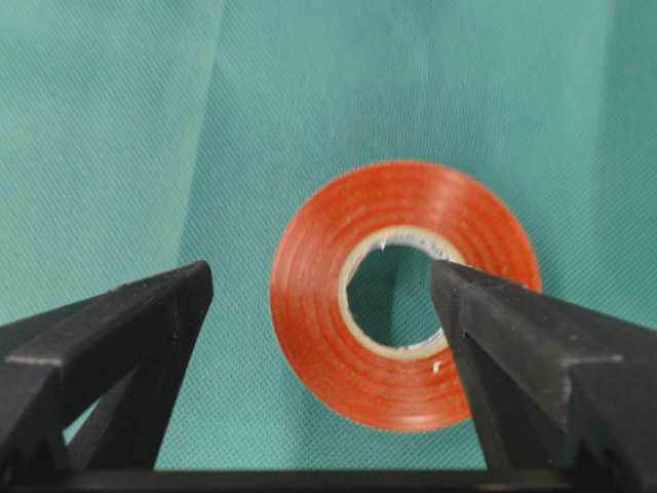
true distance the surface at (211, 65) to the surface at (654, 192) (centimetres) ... 14
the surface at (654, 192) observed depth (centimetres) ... 20
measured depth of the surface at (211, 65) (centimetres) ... 21
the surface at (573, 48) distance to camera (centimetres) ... 21
